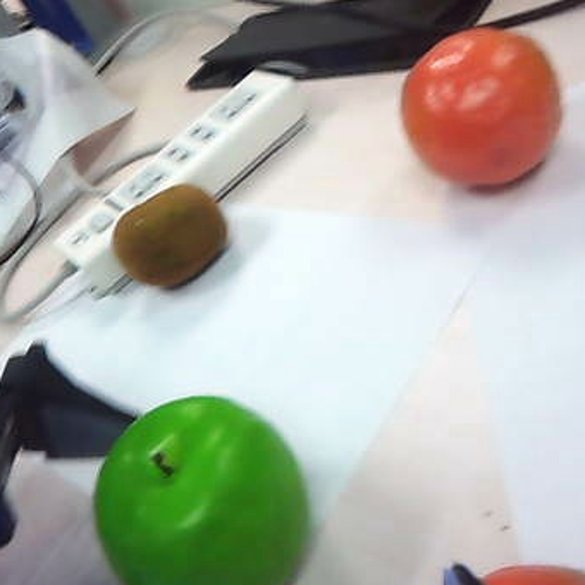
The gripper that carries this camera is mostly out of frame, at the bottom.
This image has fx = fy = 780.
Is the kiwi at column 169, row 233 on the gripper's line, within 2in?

no

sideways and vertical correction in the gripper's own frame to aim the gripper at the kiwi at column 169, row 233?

left: 0.9in; down: 5.6in

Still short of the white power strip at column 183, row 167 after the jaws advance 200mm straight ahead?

yes

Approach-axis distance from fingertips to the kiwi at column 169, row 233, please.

13.5in

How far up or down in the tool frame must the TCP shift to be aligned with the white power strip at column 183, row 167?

down: 5.3in

